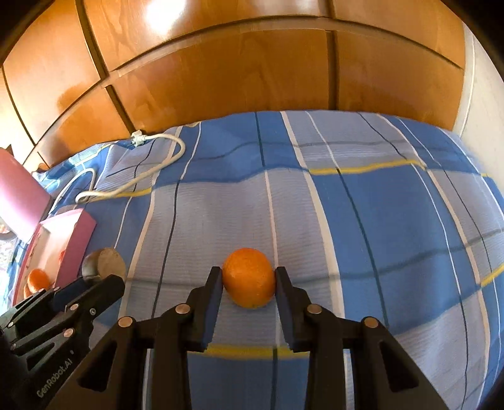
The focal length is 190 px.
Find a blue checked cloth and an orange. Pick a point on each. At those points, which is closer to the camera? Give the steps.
Blue checked cloth: pixel (378, 214), depth ≈ 13.9 cm
Orange: pixel (247, 271), depth ≈ 10.4 cm
Compare the depths: 10.4 < 13.9
Closer to the camera: orange
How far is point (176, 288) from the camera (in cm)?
13.8
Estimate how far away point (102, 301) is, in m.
0.096
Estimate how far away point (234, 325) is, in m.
0.115
